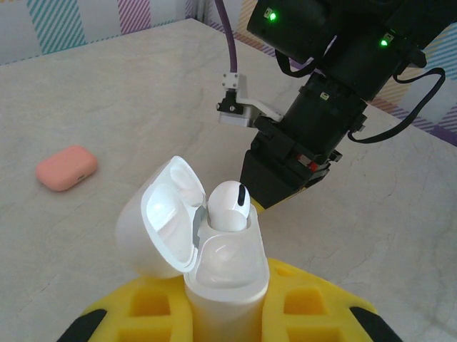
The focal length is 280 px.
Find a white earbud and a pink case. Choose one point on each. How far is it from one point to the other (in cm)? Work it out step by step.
White earbud: at (229, 202), depth ≈ 9.3 cm
Pink case: at (72, 164), depth ≈ 31.0 cm
Gap across the image ≈ 17.2 cm
Depth gap = 31.0 − 9.3 = 21.7 cm
Total distance = √(gap across the image² + depth gap²) = √(17.2² + 21.7²) = 27.7 cm
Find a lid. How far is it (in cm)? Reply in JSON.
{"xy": [161, 254], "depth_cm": 5.8}
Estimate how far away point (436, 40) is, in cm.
51.8
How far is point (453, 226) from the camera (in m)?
0.37
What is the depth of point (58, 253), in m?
0.26
